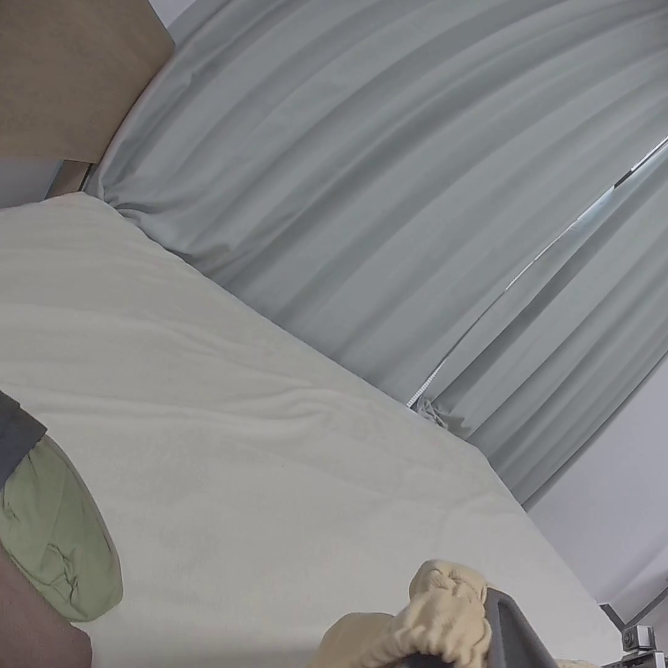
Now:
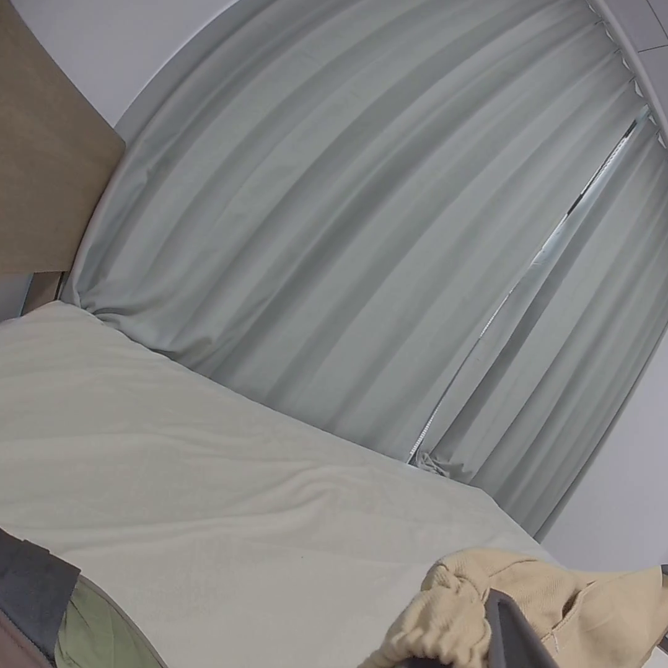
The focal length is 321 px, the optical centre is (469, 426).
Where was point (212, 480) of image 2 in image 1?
[206, 376]
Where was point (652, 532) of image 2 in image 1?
[637, 524]
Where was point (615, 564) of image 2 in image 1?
[595, 548]
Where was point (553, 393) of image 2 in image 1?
[566, 364]
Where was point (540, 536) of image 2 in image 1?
[528, 506]
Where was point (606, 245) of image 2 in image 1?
[647, 226]
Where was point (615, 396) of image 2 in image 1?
[627, 381]
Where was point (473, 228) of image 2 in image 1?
[515, 180]
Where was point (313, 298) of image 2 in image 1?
[340, 221]
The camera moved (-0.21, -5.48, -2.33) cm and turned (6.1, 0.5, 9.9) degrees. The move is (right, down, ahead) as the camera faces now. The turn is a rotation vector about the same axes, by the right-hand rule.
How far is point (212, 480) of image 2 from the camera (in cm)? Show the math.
Match in image 1: (206, 376)
Lens distortion: too large to triangulate
Depth ≈ 47.7 cm
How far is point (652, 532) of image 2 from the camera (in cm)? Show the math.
Match in image 1: (637, 524)
Lens distortion: too large to triangulate
Depth ≈ 196.2 cm
